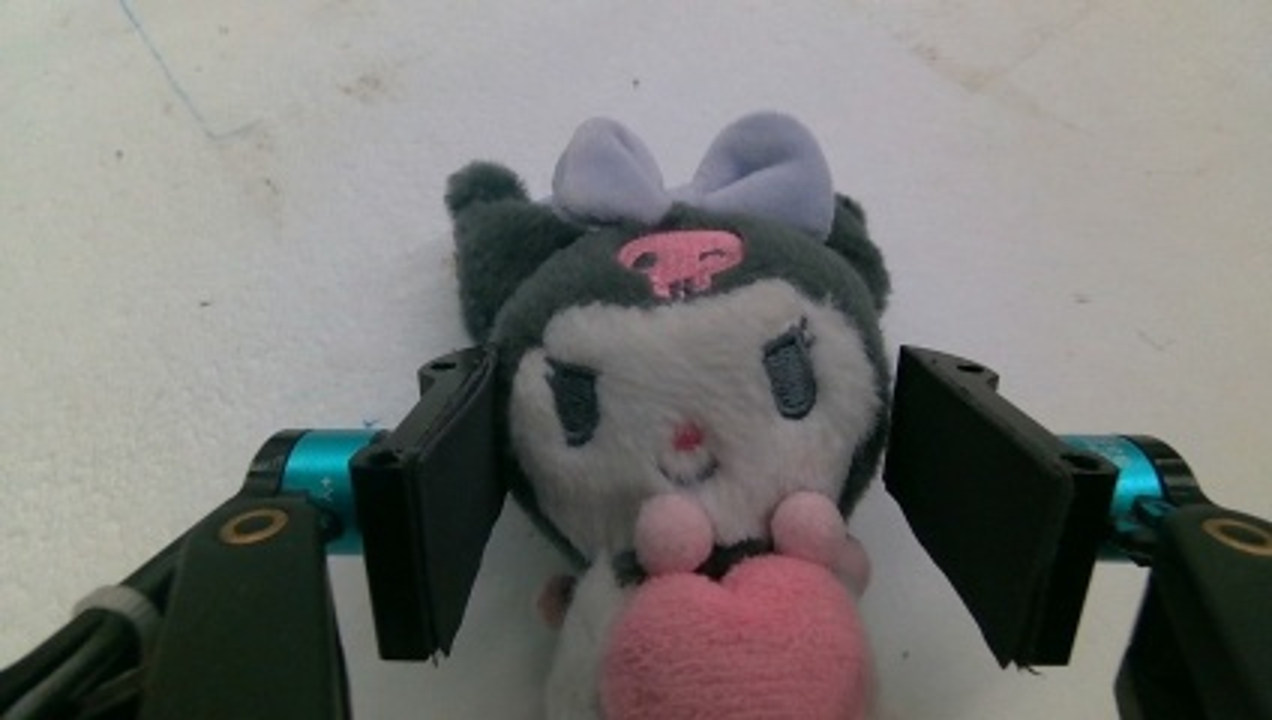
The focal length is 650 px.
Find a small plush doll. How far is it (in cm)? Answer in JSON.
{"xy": [673, 307], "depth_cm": 8.2}
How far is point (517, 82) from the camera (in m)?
0.18
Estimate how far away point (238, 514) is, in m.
0.06
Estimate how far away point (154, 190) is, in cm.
16.2
